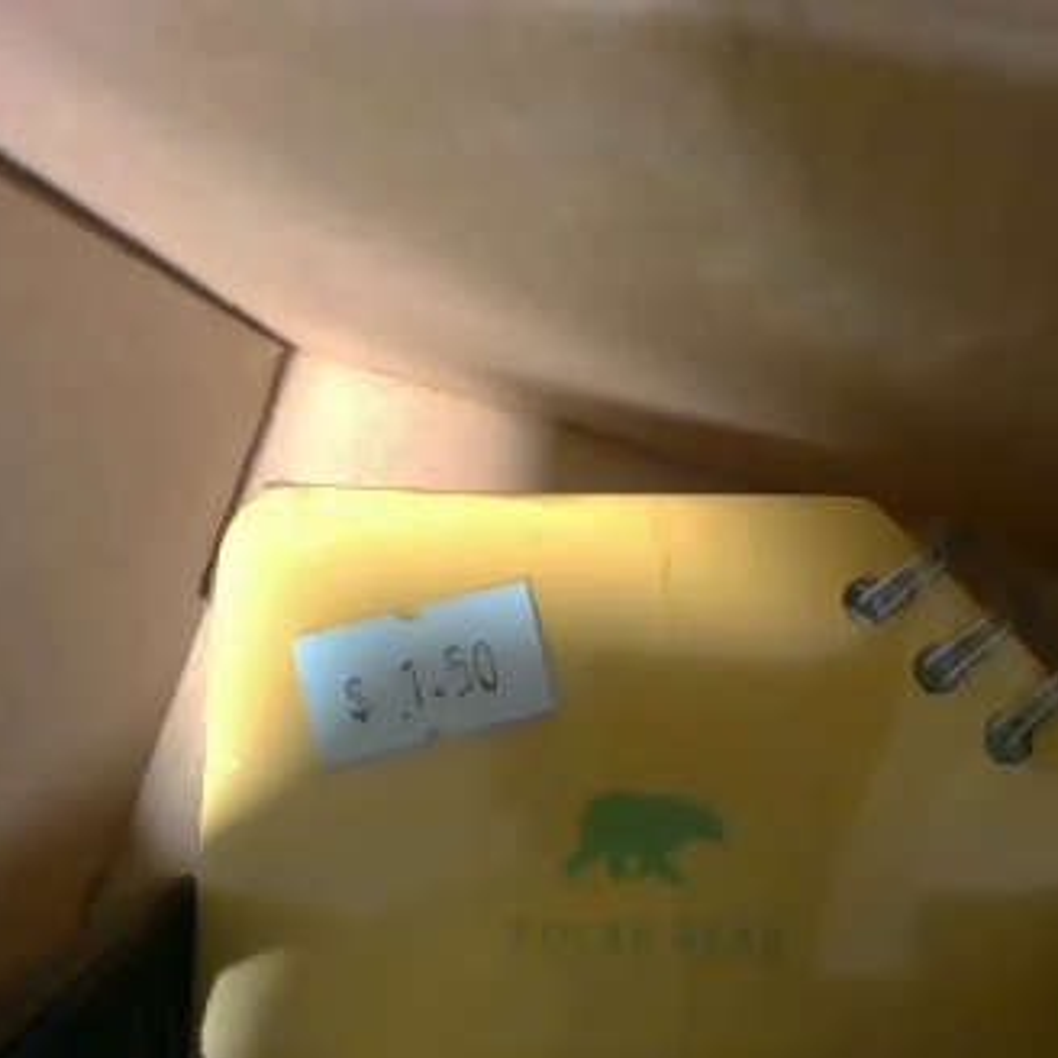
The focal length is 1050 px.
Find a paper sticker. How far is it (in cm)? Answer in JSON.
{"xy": [424, 675], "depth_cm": 8.8}
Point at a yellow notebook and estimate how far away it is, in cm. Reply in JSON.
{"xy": [646, 743], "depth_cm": 8.7}
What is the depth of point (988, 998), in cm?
8.1
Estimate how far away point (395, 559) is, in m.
0.090
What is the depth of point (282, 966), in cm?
8.1
